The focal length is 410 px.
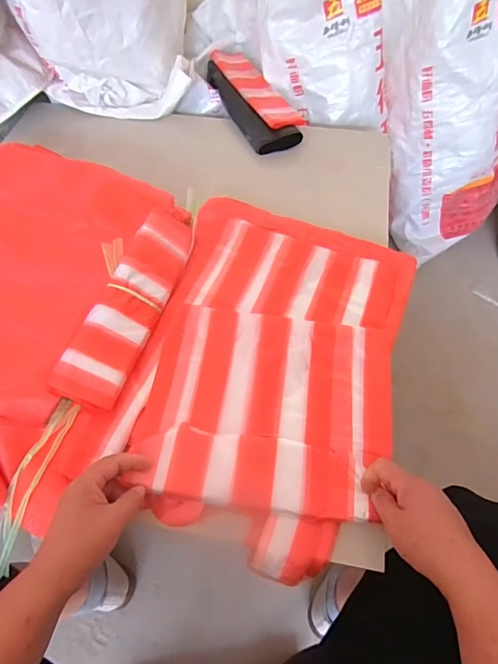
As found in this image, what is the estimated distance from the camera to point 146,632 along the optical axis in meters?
0.755

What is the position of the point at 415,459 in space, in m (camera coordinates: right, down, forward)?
(0.385, 0.295, 0.941)

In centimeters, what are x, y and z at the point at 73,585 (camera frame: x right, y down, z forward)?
(-15.6, 22.6, 36.4)

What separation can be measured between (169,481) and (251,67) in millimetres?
859

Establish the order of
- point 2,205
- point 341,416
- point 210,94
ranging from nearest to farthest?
1. point 341,416
2. point 2,205
3. point 210,94

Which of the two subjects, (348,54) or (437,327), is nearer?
(348,54)

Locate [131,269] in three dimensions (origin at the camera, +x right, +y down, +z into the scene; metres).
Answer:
(-0.167, -0.088, 0.580)

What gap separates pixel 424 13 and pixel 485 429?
0.880 meters

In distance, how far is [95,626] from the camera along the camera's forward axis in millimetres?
754

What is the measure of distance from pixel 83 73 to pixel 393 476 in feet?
2.946

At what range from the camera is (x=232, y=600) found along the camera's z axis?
76.0cm

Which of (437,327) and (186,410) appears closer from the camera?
(186,410)

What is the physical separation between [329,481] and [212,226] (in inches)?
16.61

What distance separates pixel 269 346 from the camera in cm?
54.7

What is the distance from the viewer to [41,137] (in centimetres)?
87.7

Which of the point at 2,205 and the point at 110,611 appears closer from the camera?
the point at 2,205

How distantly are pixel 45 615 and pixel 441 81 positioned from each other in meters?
1.061

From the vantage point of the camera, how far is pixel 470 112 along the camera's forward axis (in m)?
0.865

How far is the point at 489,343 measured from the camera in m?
1.052

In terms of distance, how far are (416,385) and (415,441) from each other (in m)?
0.137

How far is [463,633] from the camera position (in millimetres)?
334

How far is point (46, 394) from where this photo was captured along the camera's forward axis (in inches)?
20.57

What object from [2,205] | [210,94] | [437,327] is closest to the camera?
[2,205]
